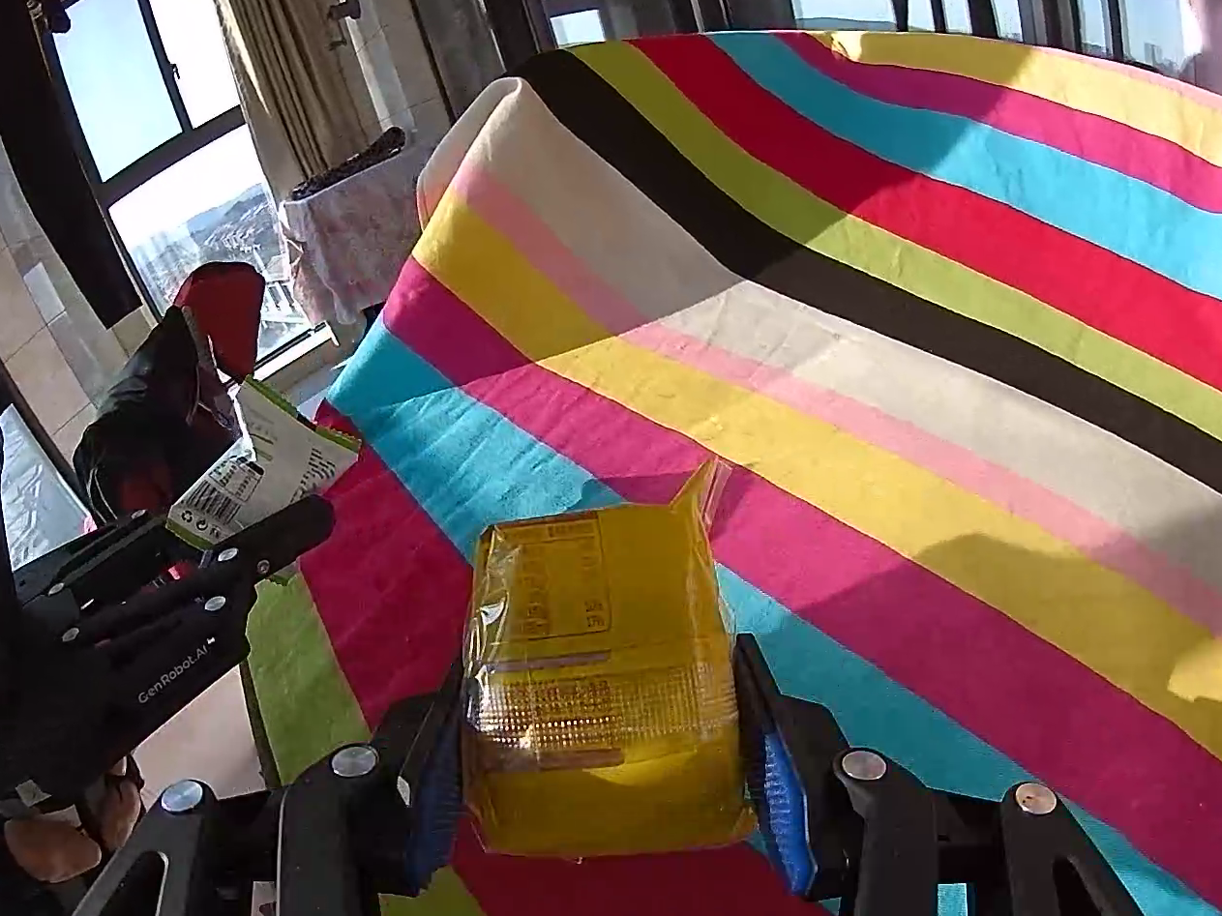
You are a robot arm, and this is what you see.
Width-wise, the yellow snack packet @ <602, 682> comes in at 4.8 centimetres.
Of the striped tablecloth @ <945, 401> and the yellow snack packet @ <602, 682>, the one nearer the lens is the yellow snack packet.
